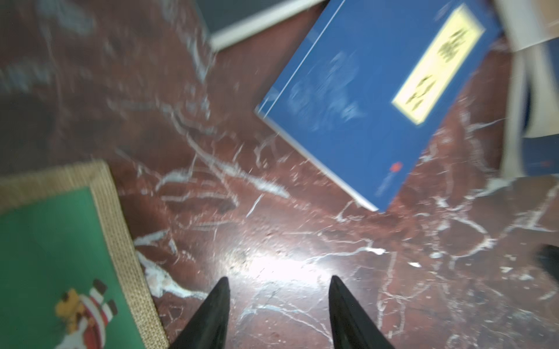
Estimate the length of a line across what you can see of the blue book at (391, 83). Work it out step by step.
Physical size ≈ 13.3 cm
Edge pixels: (312, 28), (442, 118)
Apparent size = sqrt((442 - 312)^2 + (118 - 28)^2) = 158 px
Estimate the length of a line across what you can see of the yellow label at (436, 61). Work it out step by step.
Physical size ≈ 3.4 cm
Edge pixels: (424, 53), (455, 74)
Apparent size = sqrt((455 - 424)^2 + (74 - 53)^2) = 37 px
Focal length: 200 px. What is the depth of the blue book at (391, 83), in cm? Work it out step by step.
Distance from the camera = focal length * physical size / apparent size = 200 * 13.3 / 158 = 16.8 cm
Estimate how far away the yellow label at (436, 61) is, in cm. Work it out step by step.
Distance from the camera = focal length * physical size / apparent size = 200 * 3.4 / 37 = 18.4 cm
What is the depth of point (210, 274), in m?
0.164
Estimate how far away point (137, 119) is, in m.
0.137
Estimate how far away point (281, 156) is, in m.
0.163
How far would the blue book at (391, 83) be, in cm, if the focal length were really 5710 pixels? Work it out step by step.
Distance from the camera = focal length * physical size / apparent size = 5710 * 13.3 / 158 = 480.7 cm
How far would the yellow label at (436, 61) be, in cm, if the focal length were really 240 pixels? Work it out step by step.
Distance from the camera = focal length * physical size / apparent size = 240 * 3.4 / 37 = 22.1 cm
